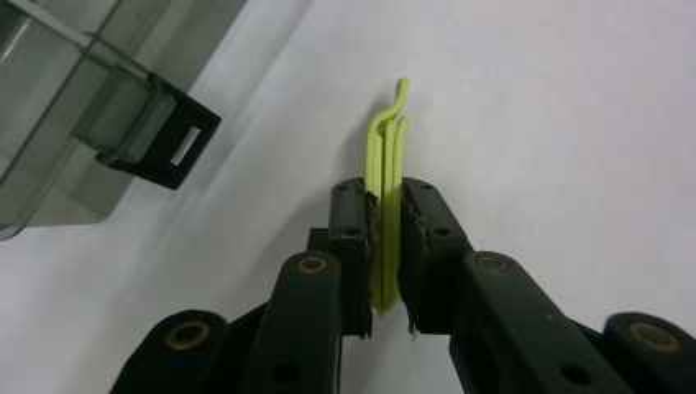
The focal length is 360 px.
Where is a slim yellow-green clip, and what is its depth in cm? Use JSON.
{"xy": [388, 128], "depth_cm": 8.7}
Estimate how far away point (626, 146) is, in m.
0.115
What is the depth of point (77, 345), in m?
0.115
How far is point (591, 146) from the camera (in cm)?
11.5
